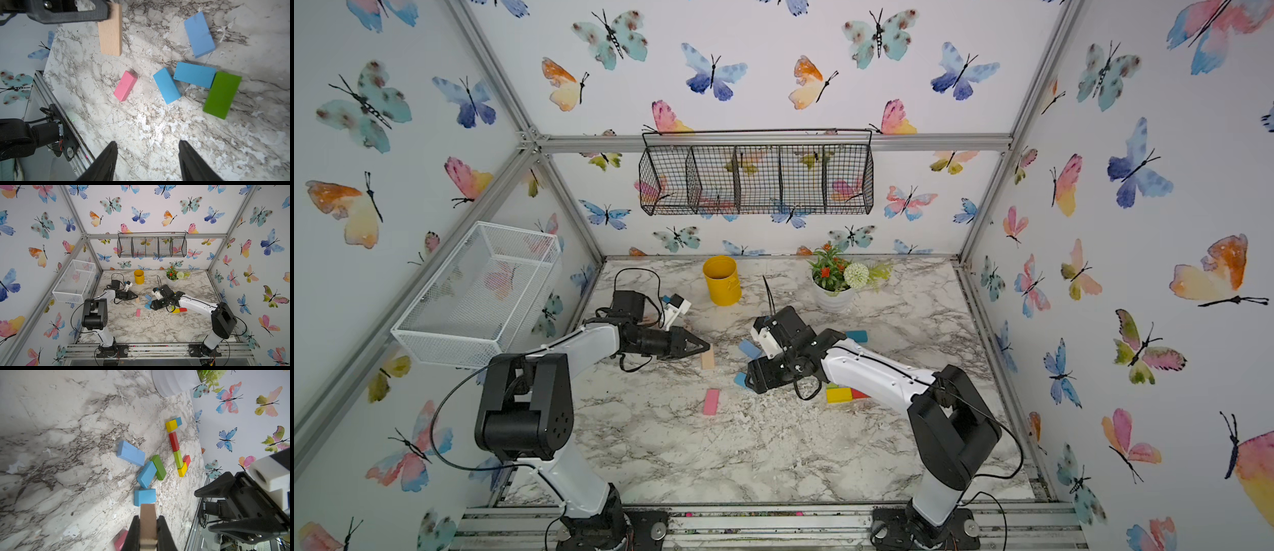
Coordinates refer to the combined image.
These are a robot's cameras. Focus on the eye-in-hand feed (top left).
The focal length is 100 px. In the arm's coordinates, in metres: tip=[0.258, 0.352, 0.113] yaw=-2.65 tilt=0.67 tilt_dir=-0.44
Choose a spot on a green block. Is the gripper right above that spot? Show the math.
Green block: at (221, 94)
Going straight down, the gripper lands at: (170, 122)
Gap right in the picture ≈ 0.077 m
Gap up in the picture ≈ 0.048 m
Picture right, in the arm's axes = (cos(yaw), sin(yaw)) = (cos(-2.65), sin(-2.65)) = (-0.882, -0.472)
Picture up, in the arm's axes = (-sin(yaw), cos(yaw)) = (0.472, -0.882)
Move = gap right * picture right + gap up * picture up = 0.077 * (-0.882, -0.472) + 0.048 * (0.472, -0.882) = (-0.045, -0.079) m
New position = tip + move = (0.258, 0.352) + (-0.045, -0.079) = (0.213, 0.273) m
Distance to move = sqrt((-0.045)^2 + (-0.079)^2) = 0.091 m
Lined up (within 0.02 m)? 0.091 >= 0.02, so no
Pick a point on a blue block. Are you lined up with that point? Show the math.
Blue block: at (167, 86)
Going straight down, the gripper lands at: (170, 122)
Gap right in the picture ≈ -0.003 m
Gap up in the picture ≈ 0.062 m
Picture right, in the arm's axes = (cos(yaw), sin(yaw)) = (cos(-2.65), sin(-2.65)) = (-0.882, -0.472)
Picture up, in the arm's axes = (-sin(yaw), cos(yaw)) = (0.472, -0.882)
Move = gap right * picture right + gap up * picture up = -0.003 * (-0.882, -0.472) + 0.062 * (0.472, -0.882) = (0.032, -0.053) m
New position = tip + move = (0.258, 0.352) + (0.032, -0.053) = (0.290, 0.299) m
Distance to move = sqrt(0.032^2 + (-0.053)^2) = 0.062 m
Lined up (within 0.02 m)? 0.062 >= 0.02, so no
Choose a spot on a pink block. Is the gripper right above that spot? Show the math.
Pink block: at (125, 86)
Going straight down, the gripper lands at: (170, 122)
Gap right in the picture ≈ -0.093 m
Gap up in the picture ≈ 0.065 m
Picture right, in the arm's axes = (cos(yaw), sin(yaw)) = (cos(-2.65), sin(-2.65)) = (-0.882, -0.472)
Picture up, in the arm's axes = (-sin(yaw), cos(yaw)) = (0.472, -0.882)
Move = gap right * picture right + gap up * picture up = -0.093 * (-0.882, -0.472) + 0.065 * (0.472, -0.882) = (0.113, -0.013) m
New position = tip + move = (0.258, 0.352) + (0.113, -0.013) = (0.371, 0.339) m
Distance to move = sqrt(0.113^2 + (-0.013)^2) = 0.114 m
Lined up (within 0.02 m)? 0.114 >= 0.02, so no
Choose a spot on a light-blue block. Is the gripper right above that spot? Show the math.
Light-blue block: at (198, 34)
Going straight down, the gripper lands at: (170, 122)
Gap right in the picture ≈ 0.049 m
Gap up in the picture ≈ 0.137 m
Picture right, in the arm's axes = (cos(yaw), sin(yaw)) = (cos(-2.65), sin(-2.65)) = (-0.882, -0.472)
Picture up, in the arm's axes = (-sin(yaw), cos(yaw)) = (0.472, -0.882)
Move = gap right * picture right + gap up * picture up = 0.049 * (-0.882, -0.472) + 0.137 * (0.472, -0.882) = (0.021, -0.144) m
New position = tip + move = (0.258, 0.352) + (0.021, -0.144) = (0.279, 0.208) m
Distance to move = sqrt(0.021^2 + (-0.144)^2) = 0.146 m
Lined up (within 0.02 m)? 0.146 >= 0.02, so no
